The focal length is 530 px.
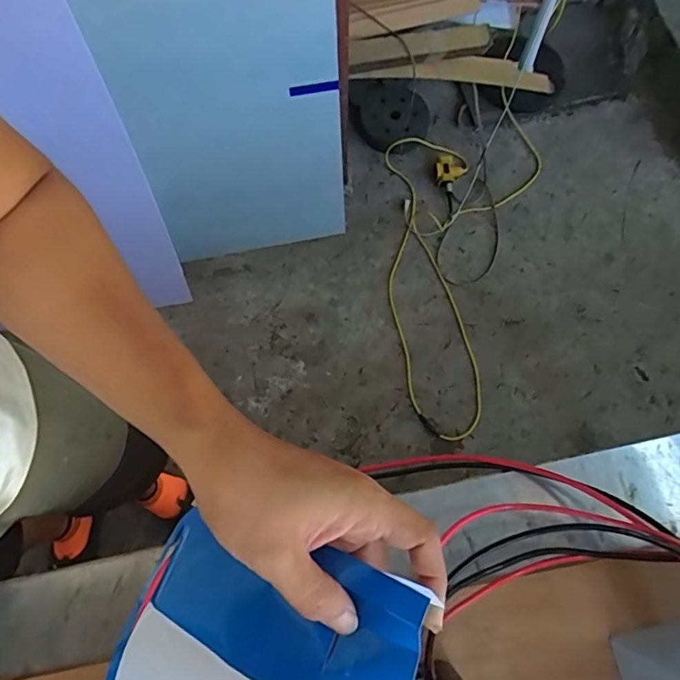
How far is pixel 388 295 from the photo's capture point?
1.474m

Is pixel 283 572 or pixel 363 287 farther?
pixel 363 287

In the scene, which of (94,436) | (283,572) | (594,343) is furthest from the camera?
(594,343)

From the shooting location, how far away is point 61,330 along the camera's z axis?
1.064ft

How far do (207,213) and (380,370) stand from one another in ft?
2.073

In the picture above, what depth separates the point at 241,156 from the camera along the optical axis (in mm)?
1328

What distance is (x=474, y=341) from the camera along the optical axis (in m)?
1.454

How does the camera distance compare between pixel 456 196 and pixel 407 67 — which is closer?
pixel 407 67

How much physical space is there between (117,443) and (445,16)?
1225 mm

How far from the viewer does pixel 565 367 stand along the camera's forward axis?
1.395 m

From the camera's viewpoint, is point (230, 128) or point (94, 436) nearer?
point (94, 436)

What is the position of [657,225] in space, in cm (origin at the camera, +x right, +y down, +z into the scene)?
(92.5, -33.2, 153.9)

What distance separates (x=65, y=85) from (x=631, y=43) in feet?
5.429

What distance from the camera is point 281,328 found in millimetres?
1447

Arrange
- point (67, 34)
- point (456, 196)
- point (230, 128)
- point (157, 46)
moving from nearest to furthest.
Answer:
point (67, 34), point (157, 46), point (230, 128), point (456, 196)

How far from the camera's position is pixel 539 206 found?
1.558 metres

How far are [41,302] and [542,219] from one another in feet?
4.843

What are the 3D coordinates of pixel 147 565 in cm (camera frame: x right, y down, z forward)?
(-21.0, 24.6, 57.7)

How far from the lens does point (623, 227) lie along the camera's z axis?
150.3 centimetres

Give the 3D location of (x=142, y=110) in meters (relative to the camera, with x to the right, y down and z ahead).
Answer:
(-0.480, -0.559, 1.284)

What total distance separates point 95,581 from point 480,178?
146.0cm

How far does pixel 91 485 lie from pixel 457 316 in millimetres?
1071

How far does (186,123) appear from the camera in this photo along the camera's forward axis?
1299 mm
